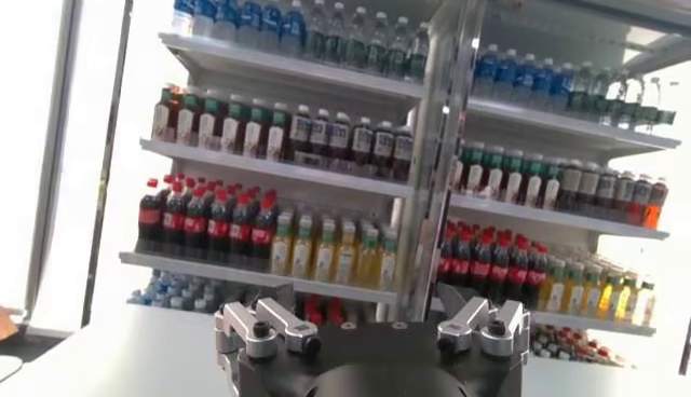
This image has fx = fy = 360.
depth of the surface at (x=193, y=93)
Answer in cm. around 114.1 centimetres
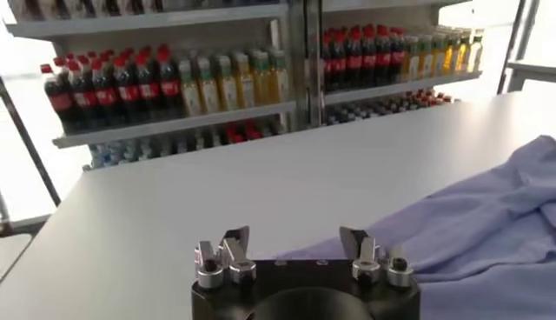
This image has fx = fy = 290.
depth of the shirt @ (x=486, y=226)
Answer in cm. around 32.7 centimetres
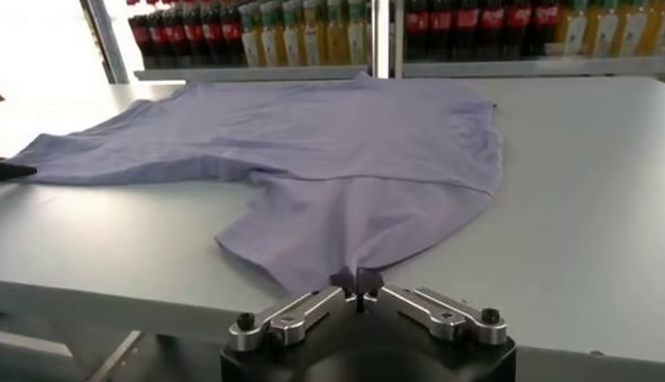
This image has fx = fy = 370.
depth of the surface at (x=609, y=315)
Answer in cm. around 19.1 centimetres
